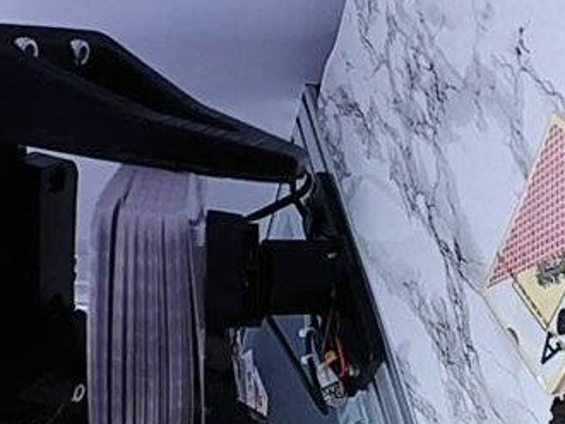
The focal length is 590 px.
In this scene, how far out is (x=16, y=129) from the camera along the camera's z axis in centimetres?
10.4

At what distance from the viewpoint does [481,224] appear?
290 millimetres

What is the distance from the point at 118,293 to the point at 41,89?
0.046 m

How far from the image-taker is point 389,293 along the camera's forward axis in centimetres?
39.7

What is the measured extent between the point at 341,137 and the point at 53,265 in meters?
0.363

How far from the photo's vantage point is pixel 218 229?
0.438m

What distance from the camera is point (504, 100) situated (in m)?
0.271

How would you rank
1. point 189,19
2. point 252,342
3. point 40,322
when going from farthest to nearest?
1. point 252,342
2. point 189,19
3. point 40,322

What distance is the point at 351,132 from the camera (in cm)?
47.8

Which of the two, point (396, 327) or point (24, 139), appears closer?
point (24, 139)

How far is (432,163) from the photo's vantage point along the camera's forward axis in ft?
1.135

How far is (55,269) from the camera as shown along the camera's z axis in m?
0.169

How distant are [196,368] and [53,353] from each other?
0.089 meters

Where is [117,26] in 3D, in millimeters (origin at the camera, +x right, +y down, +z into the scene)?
(-163, -177, 538)

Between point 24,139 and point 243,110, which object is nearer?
point 24,139

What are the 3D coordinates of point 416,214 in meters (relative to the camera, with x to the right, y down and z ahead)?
(0.084, 0.002, 0.364)

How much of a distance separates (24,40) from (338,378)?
1.241 ft

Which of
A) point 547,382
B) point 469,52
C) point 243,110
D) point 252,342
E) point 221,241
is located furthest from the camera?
point 252,342

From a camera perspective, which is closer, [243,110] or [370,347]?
[370,347]

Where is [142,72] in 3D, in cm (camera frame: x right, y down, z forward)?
(-3.5, -3.4, 14.1)

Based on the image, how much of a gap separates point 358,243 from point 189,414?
376 millimetres

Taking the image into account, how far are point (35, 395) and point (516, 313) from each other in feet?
0.597

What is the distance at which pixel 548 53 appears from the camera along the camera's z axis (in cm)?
23.6
